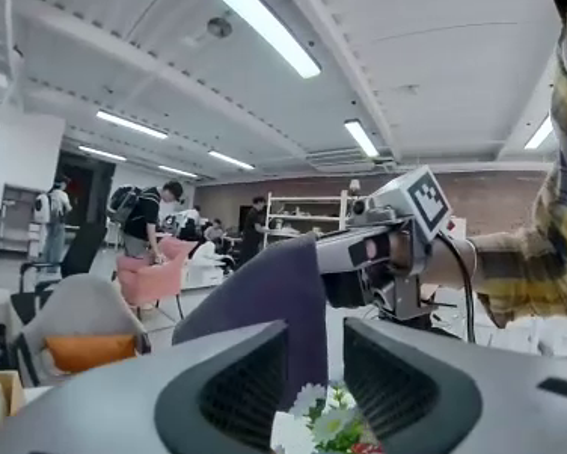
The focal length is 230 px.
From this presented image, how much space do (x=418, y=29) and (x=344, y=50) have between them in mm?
711

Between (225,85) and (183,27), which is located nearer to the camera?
(183,27)

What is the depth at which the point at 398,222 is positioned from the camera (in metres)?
0.206

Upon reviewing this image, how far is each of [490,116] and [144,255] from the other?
483.3cm

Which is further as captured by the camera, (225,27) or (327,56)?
(327,56)

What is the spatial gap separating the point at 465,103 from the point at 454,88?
1.286 feet

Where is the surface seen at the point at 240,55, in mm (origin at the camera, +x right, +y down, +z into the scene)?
(-525, -1913, 2163)

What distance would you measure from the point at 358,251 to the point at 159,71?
3.207m

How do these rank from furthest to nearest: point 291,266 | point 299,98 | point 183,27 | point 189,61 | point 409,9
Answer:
point 299,98 → point 189,61 → point 183,27 → point 409,9 → point 291,266

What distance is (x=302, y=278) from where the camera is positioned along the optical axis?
0.173m

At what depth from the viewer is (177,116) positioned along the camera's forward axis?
374.6 cm

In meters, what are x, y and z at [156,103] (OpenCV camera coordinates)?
(-2.158, -2.006, 3.273)

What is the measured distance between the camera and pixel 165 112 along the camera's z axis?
3595 millimetres

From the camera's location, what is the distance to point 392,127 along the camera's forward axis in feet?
10.662

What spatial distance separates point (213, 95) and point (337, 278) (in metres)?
3.463

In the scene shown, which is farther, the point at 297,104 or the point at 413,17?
the point at 297,104

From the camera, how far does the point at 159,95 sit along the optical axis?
3.047 metres

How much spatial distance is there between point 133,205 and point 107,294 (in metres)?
1.755

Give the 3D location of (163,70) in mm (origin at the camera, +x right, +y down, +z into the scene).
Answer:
(-1508, -1873, 2291)

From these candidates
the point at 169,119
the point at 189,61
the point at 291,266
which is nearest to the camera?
the point at 291,266

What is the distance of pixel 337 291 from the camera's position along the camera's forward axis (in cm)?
23.7

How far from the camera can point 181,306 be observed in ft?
9.283

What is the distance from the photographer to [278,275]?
178 millimetres
